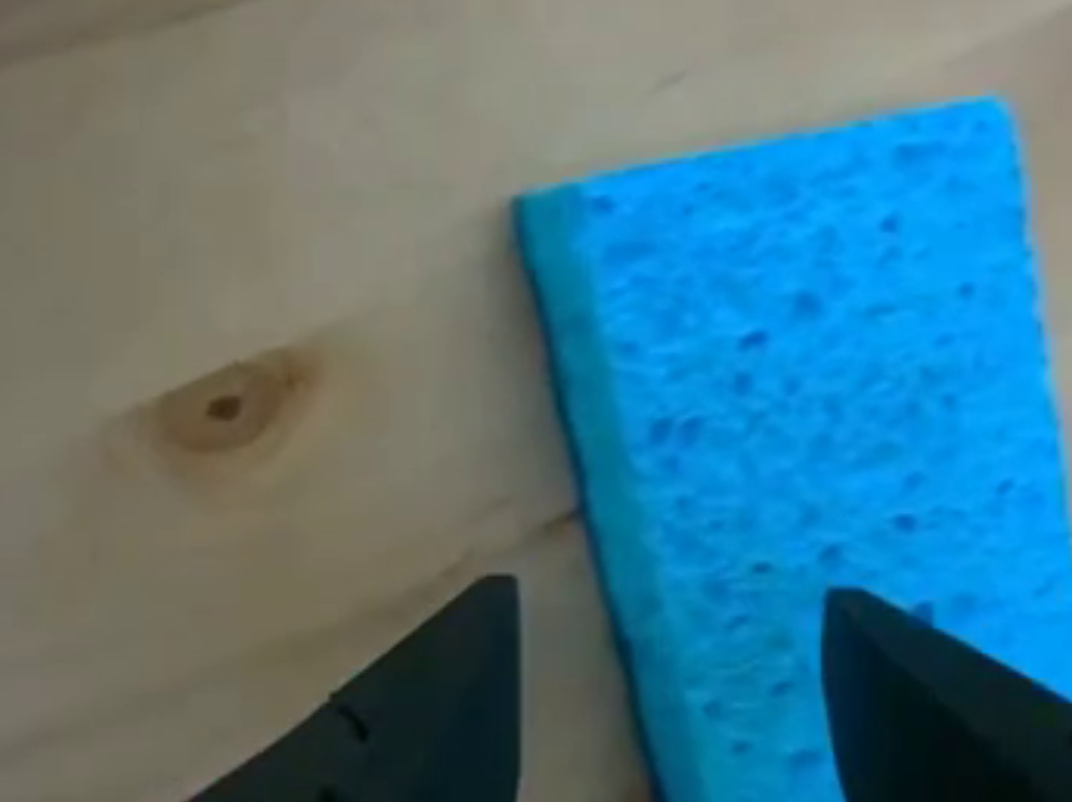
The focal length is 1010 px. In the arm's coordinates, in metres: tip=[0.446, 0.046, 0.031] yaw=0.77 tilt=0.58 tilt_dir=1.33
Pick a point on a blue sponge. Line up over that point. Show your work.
Blue sponge: at (788, 292)
Where the gripper would land: (630, 603)
Gap right in the image ≈ 0.019 m
Gap up in the image ≈ 0.037 m
Image right, in the arm's axes = (cos(yaw), sin(yaw)) = (cos(0.77), sin(0.77)) = (0.718, 0.696)
Image up, in the arm's axes = (-sin(yaw), cos(yaw)) = (-0.696, 0.718)
Move = gap right × image right + gap up × image up = 0.019 × (0.718, 0.696) + 0.037 × (-0.696, 0.718) = (-0.012, 0.040) m
New position = tip + move = (0.446, 0.046) + (-0.012, 0.040) = (0.434, 0.086) m
Distance to move = √((-0.012)² + 0.040²) = 0.042 m
Lined up already (within 0.02 m)? 0.042 ≥ 0.02, so no
